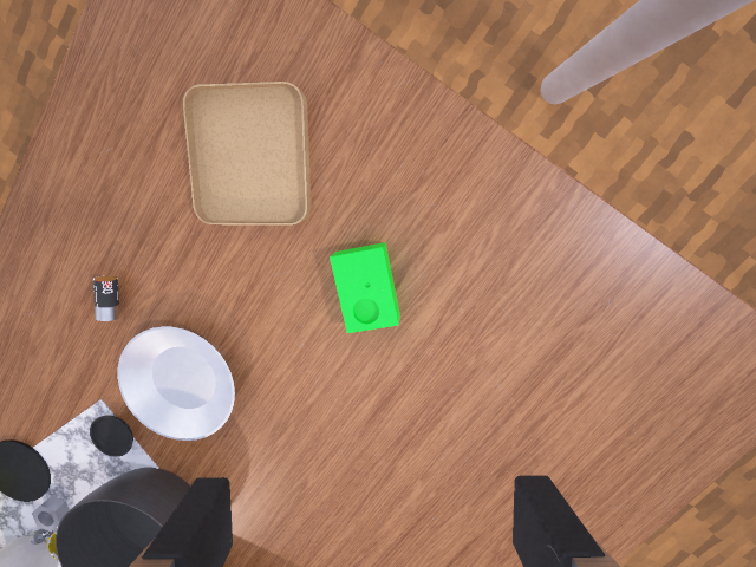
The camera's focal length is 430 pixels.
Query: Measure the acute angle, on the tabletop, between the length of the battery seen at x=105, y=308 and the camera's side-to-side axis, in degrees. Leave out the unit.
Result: 83
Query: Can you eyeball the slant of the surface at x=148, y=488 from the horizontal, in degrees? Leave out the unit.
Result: 81
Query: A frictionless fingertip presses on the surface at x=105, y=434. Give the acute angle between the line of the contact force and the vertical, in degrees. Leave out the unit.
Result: 1
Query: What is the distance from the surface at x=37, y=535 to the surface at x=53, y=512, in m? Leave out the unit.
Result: 0.070
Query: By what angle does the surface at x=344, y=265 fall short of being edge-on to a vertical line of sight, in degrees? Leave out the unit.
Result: 90
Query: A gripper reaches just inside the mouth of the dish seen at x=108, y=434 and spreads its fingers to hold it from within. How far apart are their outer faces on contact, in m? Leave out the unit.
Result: 0.056
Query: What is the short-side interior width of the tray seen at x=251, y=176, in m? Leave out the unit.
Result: 0.126
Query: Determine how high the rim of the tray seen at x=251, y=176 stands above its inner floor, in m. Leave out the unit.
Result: 0.015
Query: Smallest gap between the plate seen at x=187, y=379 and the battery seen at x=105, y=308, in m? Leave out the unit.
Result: 0.033
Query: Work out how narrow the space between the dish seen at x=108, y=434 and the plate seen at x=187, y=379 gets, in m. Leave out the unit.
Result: 0.035
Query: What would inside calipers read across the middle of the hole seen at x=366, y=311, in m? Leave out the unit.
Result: 0.029
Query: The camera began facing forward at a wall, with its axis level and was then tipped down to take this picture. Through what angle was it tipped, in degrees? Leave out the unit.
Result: 75
